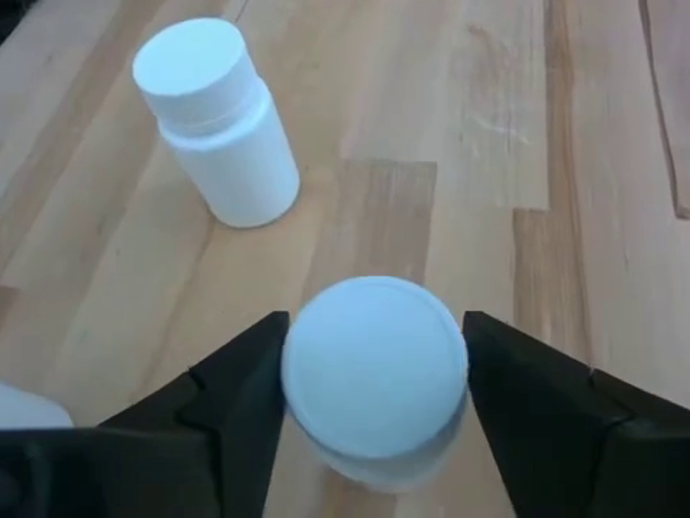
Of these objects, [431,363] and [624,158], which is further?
[624,158]

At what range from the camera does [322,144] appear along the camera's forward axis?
211mm

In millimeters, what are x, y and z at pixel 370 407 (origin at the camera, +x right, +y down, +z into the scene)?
(4, 27, 84)

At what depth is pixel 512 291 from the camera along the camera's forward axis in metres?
0.17

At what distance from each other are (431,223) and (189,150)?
0.305ft

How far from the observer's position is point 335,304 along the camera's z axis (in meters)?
0.09

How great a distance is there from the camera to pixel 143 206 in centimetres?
20.8

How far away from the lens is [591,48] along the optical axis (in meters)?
0.22

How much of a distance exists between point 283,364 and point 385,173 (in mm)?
127

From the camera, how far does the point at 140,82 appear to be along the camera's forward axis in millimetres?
138

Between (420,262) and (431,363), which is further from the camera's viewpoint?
(420,262)

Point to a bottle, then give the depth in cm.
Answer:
(374, 366), 8.8 cm

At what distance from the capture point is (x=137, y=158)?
0.730 feet

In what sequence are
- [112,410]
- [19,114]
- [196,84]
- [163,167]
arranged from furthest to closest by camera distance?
1. [19,114]
2. [163,167]
3. [112,410]
4. [196,84]

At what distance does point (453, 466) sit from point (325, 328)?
7.9 cm

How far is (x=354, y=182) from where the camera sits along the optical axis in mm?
199

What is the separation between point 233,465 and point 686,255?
170 mm

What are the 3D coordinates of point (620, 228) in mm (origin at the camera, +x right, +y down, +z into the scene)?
(101, -11, 172)
